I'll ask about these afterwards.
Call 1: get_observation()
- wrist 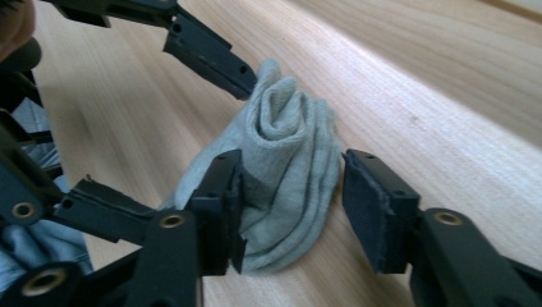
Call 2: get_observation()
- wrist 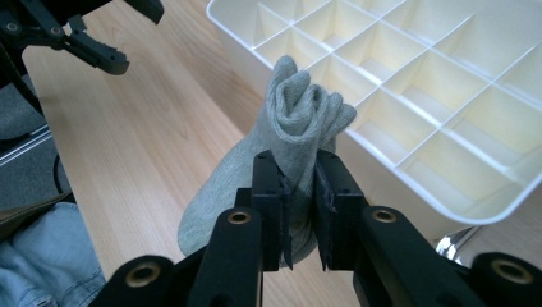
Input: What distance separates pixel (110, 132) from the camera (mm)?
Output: Looks like 314 mm.
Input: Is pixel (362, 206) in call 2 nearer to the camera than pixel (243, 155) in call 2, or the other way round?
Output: pixel (362, 206) in call 2
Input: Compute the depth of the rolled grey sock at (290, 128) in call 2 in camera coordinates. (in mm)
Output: It's roughly 88 mm from the lens.
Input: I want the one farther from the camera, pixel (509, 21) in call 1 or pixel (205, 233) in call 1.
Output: Pixel (509, 21) in call 1 sits farther back.
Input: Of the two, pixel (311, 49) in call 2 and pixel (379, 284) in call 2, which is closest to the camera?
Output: Should be pixel (379, 284) in call 2.
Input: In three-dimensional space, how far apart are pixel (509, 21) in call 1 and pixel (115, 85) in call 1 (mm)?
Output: Approximately 218 mm.
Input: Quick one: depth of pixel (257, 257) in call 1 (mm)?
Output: The depth is 93 mm.
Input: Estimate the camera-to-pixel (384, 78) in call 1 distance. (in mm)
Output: About 121 mm.
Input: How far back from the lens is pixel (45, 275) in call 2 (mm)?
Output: Somewhere near 298 mm.
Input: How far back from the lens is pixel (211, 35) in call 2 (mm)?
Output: 369 mm from the camera.
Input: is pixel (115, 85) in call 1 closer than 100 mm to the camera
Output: no
